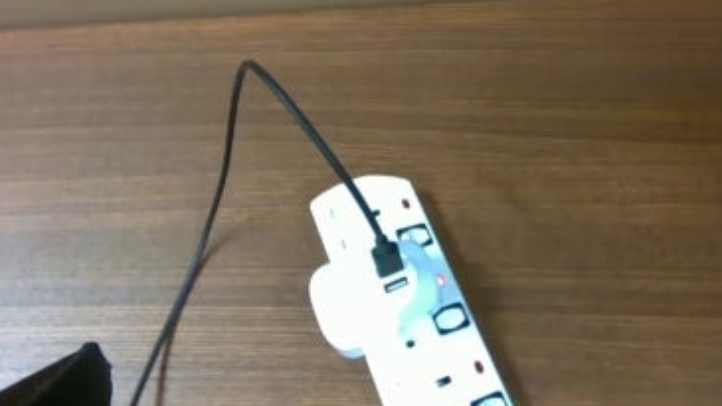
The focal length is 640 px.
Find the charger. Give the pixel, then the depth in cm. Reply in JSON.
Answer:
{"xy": [212, 216], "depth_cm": 44.4}

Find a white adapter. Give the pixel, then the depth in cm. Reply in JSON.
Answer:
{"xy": [349, 304], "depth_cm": 34.8}

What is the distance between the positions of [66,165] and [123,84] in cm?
7.4

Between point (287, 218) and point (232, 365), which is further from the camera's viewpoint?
point (287, 218)

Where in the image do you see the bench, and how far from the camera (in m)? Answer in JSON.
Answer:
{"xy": [683, 232], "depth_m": 0.391}

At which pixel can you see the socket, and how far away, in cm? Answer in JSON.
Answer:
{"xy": [422, 351], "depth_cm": 36.3}

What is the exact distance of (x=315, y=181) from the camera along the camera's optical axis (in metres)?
0.444

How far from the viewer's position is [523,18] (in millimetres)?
472

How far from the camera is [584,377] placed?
0.368 meters

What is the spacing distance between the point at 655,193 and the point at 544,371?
137 mm

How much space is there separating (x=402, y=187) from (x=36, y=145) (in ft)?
0.911

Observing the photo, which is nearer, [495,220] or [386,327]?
[386,327]

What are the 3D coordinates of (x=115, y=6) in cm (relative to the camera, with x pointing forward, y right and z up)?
(51.7, -19.3, 15.6)

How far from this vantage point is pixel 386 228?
1.295 ft

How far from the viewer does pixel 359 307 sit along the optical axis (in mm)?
346

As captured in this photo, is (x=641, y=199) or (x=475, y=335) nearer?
(x=475, y=335)

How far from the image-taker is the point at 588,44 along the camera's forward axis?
1.492 ft

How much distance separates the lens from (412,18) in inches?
19.19

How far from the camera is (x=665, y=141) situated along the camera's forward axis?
416 mm

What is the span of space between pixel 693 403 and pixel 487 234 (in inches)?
5.95

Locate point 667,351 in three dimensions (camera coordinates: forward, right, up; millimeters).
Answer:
(366, 179, -87)
